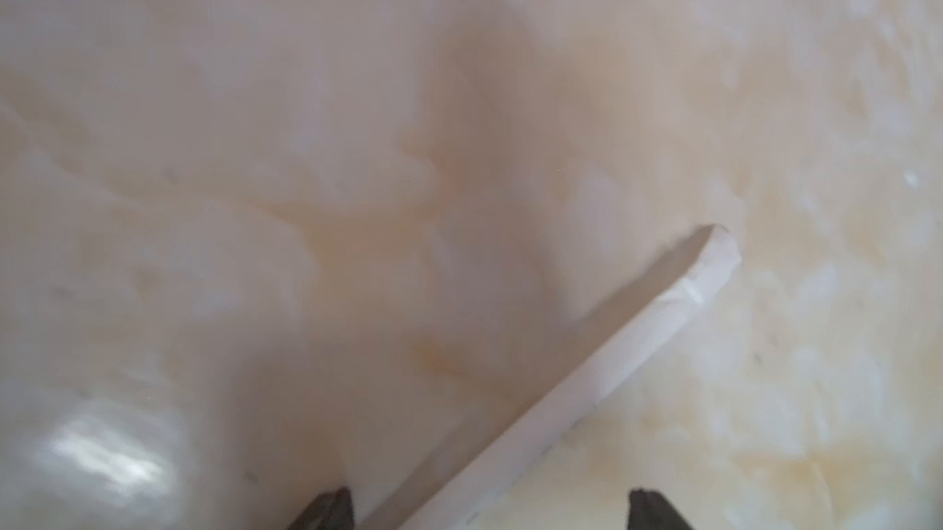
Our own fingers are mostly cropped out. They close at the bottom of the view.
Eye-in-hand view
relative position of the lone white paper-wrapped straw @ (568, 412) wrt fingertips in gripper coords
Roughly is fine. Approximately 21 mm to the right, 6 mm up and 22 mm forward.
